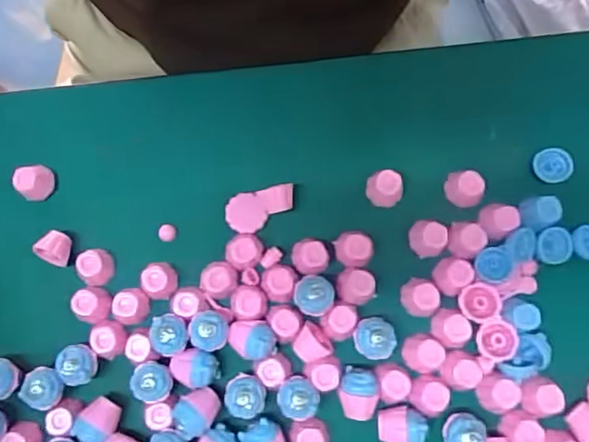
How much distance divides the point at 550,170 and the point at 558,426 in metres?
0.135

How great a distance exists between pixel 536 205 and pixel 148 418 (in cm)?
23.1

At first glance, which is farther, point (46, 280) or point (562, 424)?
point (46, 280)

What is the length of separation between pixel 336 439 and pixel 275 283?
89mm

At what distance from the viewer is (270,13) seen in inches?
14.82

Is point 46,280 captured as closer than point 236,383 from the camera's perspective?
No

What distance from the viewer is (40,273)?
1.101 feet

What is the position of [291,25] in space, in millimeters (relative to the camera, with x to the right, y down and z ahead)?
(-4, -139, 381)

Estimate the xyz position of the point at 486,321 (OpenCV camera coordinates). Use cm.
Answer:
(9.7, 5.1, 28.5)

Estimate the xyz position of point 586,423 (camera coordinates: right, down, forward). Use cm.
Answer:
(14.1, 9.9, 27.6)

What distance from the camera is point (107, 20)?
1.304 ft

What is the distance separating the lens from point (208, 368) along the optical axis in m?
0.268

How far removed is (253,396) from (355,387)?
51mm

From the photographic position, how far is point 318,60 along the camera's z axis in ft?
1.293

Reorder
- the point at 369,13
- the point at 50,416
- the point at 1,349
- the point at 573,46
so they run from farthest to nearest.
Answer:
the point at 369,13 > the point at 573,46 > the point at 1,349 > the point at 50,416

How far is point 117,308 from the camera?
0.274m

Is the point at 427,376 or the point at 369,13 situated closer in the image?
the point at 427,376

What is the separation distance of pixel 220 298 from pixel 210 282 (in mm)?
13

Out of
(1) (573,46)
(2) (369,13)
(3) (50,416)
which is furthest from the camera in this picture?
(2) (369,13)

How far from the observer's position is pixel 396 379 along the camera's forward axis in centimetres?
27.7

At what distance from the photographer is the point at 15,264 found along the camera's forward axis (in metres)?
0.322

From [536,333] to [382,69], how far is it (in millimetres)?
200

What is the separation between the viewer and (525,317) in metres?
0.287
